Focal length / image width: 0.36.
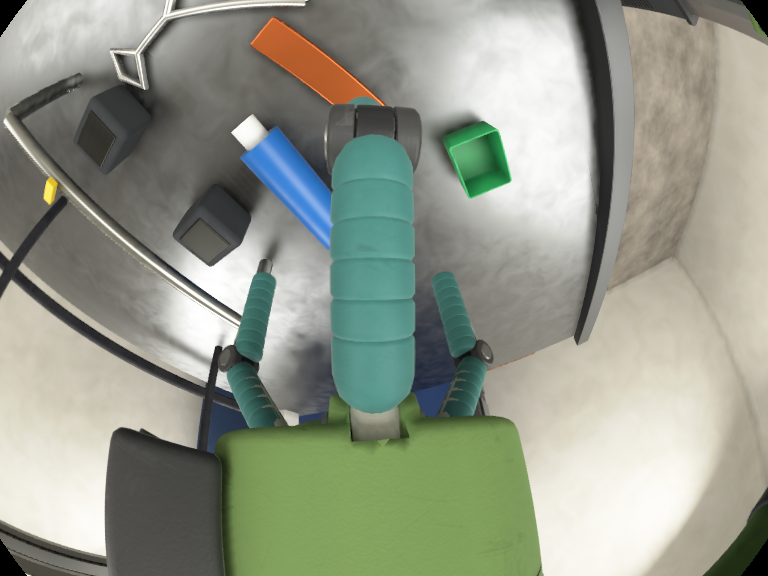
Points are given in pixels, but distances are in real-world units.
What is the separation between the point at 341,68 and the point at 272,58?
91 millimetres

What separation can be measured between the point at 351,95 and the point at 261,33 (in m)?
0.15

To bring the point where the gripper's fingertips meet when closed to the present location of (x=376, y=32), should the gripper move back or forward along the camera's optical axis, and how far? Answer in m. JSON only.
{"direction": "forward", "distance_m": 0.118}

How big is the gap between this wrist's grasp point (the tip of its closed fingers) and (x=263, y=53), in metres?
0.32

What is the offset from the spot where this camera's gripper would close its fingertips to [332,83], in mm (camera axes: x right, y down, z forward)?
(-53, -239, 156)

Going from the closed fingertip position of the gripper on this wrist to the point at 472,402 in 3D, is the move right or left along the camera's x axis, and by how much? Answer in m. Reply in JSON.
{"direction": "right", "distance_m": 0.048}

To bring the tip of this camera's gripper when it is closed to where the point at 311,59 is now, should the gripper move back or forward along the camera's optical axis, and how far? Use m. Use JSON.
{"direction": "forward", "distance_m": 0.126}

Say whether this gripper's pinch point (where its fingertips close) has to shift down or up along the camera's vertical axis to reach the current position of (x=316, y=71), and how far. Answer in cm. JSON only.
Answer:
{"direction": "up", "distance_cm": 25.0}

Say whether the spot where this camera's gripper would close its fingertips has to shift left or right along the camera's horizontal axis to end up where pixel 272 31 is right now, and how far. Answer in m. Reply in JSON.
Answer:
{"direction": "left", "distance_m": 0.123}

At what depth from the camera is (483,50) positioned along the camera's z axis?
0.26 metres

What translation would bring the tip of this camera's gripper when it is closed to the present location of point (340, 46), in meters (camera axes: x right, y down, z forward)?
(-0.043, -0.286, 0.129)

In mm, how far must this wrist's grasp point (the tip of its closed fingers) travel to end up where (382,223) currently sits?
92

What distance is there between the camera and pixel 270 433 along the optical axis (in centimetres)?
3.8

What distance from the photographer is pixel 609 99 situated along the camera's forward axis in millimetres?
267

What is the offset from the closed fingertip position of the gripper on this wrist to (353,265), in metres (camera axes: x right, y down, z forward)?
(0.009, 0.021, -0.089)

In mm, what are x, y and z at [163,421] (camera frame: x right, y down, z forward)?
(-2565, 1553, 2224)

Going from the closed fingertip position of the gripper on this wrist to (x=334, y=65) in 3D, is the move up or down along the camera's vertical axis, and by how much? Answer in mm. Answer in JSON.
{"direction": "up", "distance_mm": 255}

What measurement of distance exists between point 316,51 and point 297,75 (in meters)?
0.04

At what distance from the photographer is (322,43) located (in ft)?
0.82

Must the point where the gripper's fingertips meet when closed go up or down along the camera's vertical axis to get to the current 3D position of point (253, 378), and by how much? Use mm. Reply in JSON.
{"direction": "down", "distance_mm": 62}
